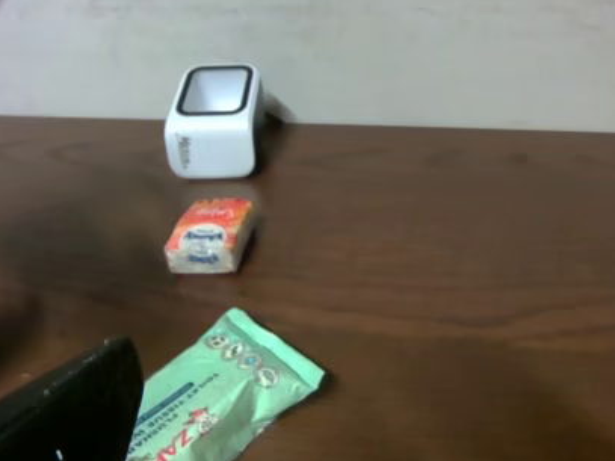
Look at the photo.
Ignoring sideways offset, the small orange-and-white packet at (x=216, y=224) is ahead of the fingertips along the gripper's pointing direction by 0.251 m.
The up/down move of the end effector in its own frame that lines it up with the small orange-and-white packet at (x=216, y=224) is 0.102 m down.
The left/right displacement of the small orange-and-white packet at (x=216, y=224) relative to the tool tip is 0.122 m to the left.
